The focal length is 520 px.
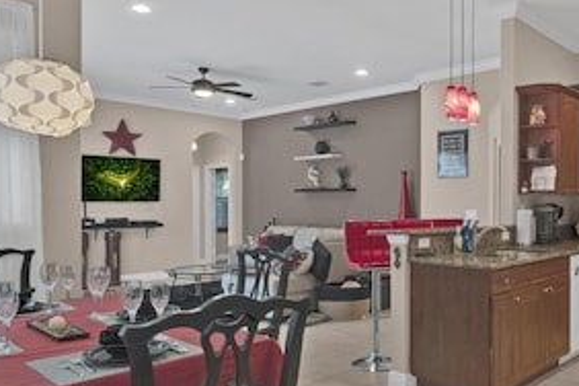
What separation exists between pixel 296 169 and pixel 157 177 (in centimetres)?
236

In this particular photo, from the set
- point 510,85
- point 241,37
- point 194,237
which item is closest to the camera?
point 510,85

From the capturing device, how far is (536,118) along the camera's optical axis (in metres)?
4.37

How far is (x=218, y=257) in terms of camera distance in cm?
1009

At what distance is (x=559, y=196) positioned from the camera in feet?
15.9

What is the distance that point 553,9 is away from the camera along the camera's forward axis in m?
4.27

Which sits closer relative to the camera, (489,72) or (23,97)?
(23,97)

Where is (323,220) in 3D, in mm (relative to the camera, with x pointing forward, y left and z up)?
(8488, -637, -463)

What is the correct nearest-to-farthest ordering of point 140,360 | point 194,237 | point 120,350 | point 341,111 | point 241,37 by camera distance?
point 140,360, point 120,350, point 241,37, point 341,111, point 194,237

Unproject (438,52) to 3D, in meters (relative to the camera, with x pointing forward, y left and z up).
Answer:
(5.90, -1.77, 1.62)

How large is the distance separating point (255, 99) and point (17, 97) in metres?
6.56

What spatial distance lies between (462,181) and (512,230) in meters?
2.07

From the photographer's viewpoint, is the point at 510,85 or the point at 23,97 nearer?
the point at 23,97

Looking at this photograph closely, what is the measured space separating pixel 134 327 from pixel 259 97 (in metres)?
7.76

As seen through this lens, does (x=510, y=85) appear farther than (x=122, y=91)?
No

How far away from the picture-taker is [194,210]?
994cm

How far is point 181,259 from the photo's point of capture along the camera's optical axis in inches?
379

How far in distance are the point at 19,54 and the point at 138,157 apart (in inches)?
238

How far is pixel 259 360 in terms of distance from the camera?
77.7 inches

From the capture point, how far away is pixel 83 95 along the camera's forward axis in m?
2.66

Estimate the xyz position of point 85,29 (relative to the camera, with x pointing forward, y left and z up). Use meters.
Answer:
(5.85, 1.91, 1.60)

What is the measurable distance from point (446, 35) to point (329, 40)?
4.08ft

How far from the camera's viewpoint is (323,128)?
8481 mm
